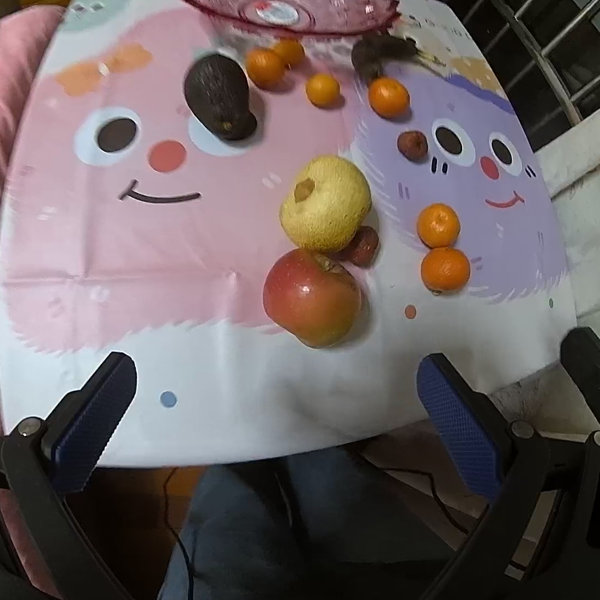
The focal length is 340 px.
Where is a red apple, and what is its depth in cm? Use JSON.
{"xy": [311, 298], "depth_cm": 20.6}
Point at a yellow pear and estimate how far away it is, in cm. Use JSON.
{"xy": [325, 204], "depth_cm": 22.0}
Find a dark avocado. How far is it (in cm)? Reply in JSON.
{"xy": [219, 97], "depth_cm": 25.0}
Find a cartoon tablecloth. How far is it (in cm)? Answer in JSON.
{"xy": [144, 273], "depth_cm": 25.1}
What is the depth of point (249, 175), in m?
0.286
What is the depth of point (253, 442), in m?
0.233
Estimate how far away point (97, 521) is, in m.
0.710
